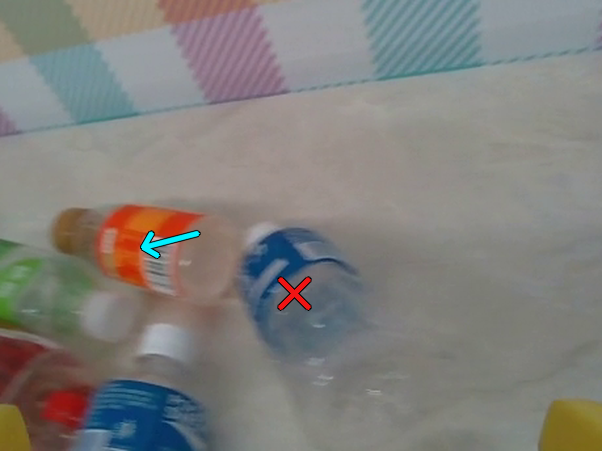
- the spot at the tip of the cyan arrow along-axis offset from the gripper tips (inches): 8.7
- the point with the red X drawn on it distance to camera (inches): 10.6
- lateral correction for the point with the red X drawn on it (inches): 0.3 to the right
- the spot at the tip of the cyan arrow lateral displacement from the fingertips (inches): 3.3 to the left
